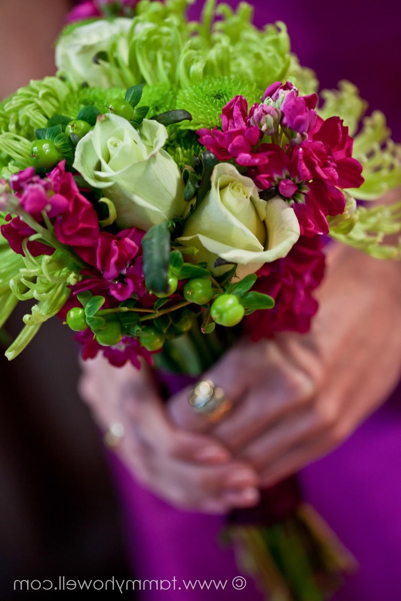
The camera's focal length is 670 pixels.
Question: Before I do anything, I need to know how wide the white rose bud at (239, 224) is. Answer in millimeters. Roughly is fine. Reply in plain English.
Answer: roughly 47 millimetres

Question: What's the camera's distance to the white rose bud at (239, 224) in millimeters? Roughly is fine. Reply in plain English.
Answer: Around 289 millimetres.

